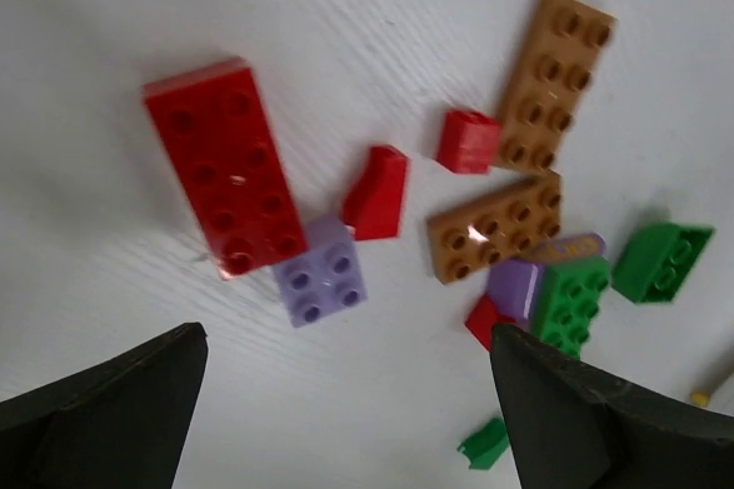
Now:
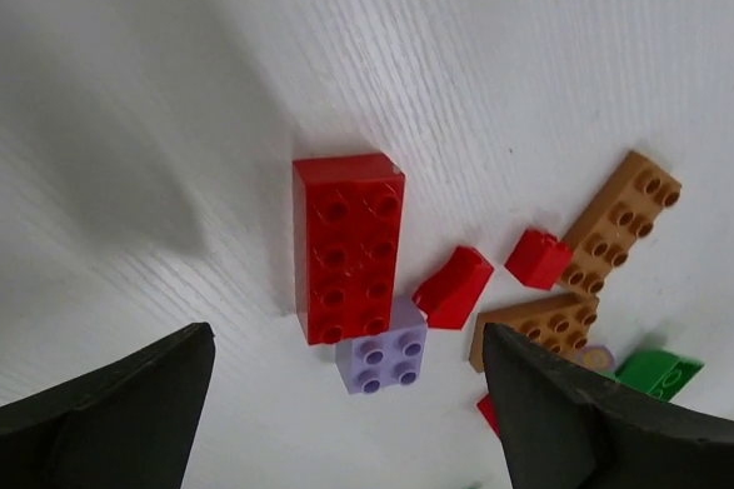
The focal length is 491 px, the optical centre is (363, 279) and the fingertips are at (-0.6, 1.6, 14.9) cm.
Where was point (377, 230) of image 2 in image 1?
[240, 135]
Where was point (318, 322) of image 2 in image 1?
[219, 253]
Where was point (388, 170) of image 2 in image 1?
[232, 66]
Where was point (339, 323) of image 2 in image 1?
[242, 249]
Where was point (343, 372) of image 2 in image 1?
[281, 305]
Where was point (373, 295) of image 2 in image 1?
[268, 211]
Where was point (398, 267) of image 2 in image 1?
[295, 177]
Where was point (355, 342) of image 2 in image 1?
[276, 269]
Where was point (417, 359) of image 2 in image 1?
[354, 277]
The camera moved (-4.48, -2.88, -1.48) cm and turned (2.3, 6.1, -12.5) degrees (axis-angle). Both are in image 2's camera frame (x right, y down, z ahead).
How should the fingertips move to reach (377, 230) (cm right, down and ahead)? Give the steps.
Same point in image 1: (240, 135)
Lens distortion: small
With the camera's turn undone = (240, 135) rotated by (-2.3, -6.1, 12.5) degrees = (218, 123)
Parallax in x = 218 - 377 = -159 px
Pixels from centre = 218 - 363 = -145 px
Depth = (focal length * move right - pixels from centre * move ahead) / parallax = (491 * (-4.48) - (-145) * (-1.48)) / (-159) = (-2199.68 - 214.6) / (-159) = -2414.28 / (-159) = 15.2 cm
Right of the camera = (x - centre x) * depth / focal length = (377 - 363) * 15.2 / 491 = 0.4 cm
Down from the camera = (y - centre y) * depth / focal length = (230 - 279) * 15.2 / 491 = -1.5 cm
Offset = (right, down, depth) - fingertips = (0.4, -1.5, 15.2) - (-0.6, 1.6, 14.9) = (1.0, -3.1, 0.3) cm
Between the fingers? no
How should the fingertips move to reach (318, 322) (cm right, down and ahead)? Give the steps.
Same point in image 1: (219, 253)
Lens distortion: small
With the camera's turn undone = (219, 253) rotated by (-2.3, -6.1, 12.5) degrees = (168, 235)
Parallax in x = 168 - 318 = -150 px
Pixels from centre = 168 - 363 = -195 px
Depth = (focal length * move right - pixels from centre * move ahead) / parallax = (491 * (-4.48) - (-195) * (-1.48)) / (-150) = (-2199.68 - 288.6) / (-150) = -2488.28 / (-150) = 16.6 cm
Right of the camera = (x - centre x) * depth / focal length = (318 - 363) * 16.6 / 491 = -1.5 cm
Down from the camera = (y - centre y) * depth / focal length = (322 - 279) * 16.6 / 491 = 1.5 cm
Offset = (right, down, depth) - fingertips = (-1.5, 1.5, 16.6) - (-0.6, 1.6, 14.9) = (-0.9, -0.1, 1.7) cm
Between the fingers? maybe
